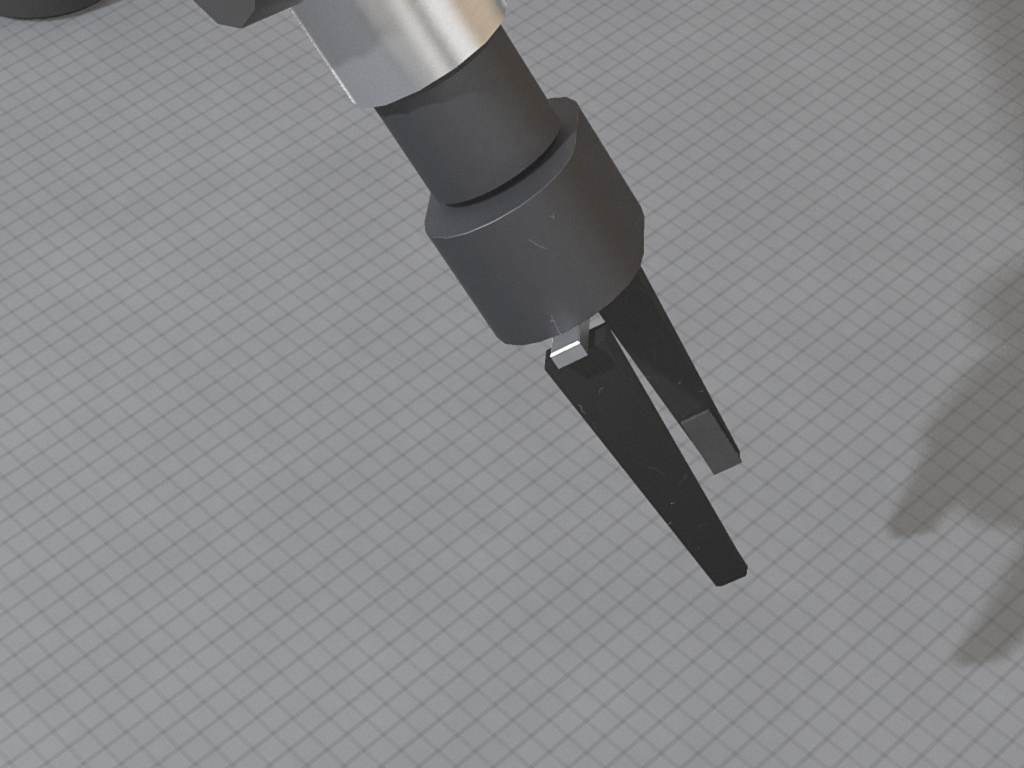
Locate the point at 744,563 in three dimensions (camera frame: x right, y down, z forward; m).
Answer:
(0.079, 0.061, 0.701)

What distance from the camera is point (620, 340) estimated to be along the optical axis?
736 millimetres

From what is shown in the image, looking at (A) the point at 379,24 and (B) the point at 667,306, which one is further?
(B) the point at 667,306

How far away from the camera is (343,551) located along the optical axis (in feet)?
2.717

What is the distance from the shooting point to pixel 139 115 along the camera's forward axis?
101.2cm

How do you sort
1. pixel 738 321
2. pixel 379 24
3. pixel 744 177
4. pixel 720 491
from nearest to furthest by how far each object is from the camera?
1. pixel 379 24
2. pixel 720 491
3. pixel 738 321
4. pixel 744 177

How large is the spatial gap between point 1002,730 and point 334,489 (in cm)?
28.1

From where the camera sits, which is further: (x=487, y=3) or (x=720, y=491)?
(x=720, y=491)

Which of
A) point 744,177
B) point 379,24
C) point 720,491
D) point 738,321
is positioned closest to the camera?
point 379,24

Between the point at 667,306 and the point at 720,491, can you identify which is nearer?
the point at 720,491

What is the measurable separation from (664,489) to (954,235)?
329mm

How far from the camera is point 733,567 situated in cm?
69.7

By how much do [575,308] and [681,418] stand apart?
0.388ft

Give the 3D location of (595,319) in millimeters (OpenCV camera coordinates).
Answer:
(37, -29, 916)

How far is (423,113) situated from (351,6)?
41 mm

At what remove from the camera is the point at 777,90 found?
102.2 cm

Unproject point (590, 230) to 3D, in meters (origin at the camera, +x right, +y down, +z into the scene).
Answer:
(0.024, -0.048, 0.643)

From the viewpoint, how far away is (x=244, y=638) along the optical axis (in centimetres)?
80.0

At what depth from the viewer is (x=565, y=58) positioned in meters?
1.041

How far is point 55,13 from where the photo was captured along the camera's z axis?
1.059m

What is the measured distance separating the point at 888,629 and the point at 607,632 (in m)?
0.109

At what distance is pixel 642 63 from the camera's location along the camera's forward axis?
103.7 centimetres

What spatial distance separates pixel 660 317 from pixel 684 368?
0.074ft
